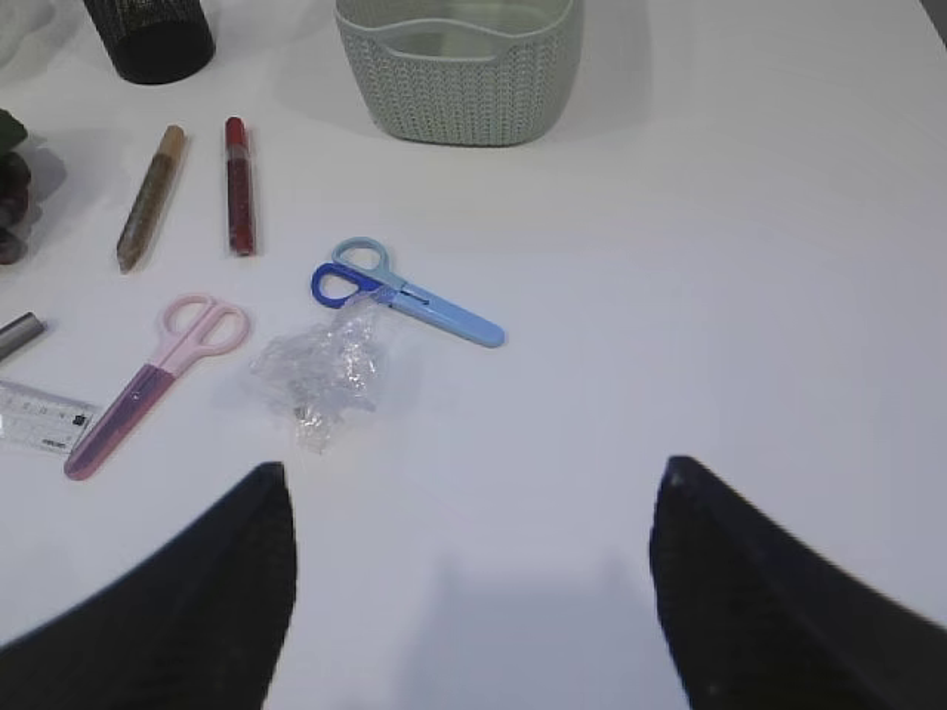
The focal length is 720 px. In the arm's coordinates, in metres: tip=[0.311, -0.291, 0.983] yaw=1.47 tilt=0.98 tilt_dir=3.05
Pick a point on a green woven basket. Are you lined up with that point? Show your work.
Green woven basket: at (460, 67)
Where the gripper would land if it went straight down: (473, 664)
Error right in the image ≈ -0.001 m
Error up in the image ≈ 0.326 m
Image right, in the arm's axes = (cos(yaw), sin(yaw)) = (cos(1.47), sin(1.47)) = (0.101, 0.995)
Image up, in the arm's axes = (-sin(yaw), cos(yaw)) = (-0.995, 0.101)
Move = error right × image right + error up × image up = -0.001 × (0.101, 0.995) + 0.326 × (-0.995, 0.101) = (-0.324, 0.032) m
Target = tip + move = (0.311, -0.291) + (-0.324, 0.032) = (-0.013, -0.259) m
Length of the move = √((-0.324)² + 0.032²) = 0.326 m
Lined up (within 0.02 m)? 0.326 ≥ 0.02, so no
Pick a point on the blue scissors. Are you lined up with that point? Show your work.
Blue scissors: at (407, 296)
Where the gripper would land if it went straight down: (473, 664)
Error right in the image ≈ -0.034 m
Error up in the image ≈ 0.197 m
Image right, in the arm's axes = (cos(yaw), sin(yaw)) = (cos(1.47), sin(1.47)) = (0.101, 0.995)
Image up, in the arm's axes = (-sin(yaw), cos(yaw)) = (-0.995, 0.101)
Move = error right × image right + error up × image up = -0.034 × (0.101, 0.995) + 0.197 × (-0.995, 0.101) = (-0.199, -0.014) m
Target = tip + move = (0.311, -0.291) + (-0.199, -0.014) = (0.112, -0.305) m
Length of the move = √((-0.199)² + (-0.014)²) = 0.199 m
Lined up (within 0.02 m)? 0.199 ≥ 0.02, so no
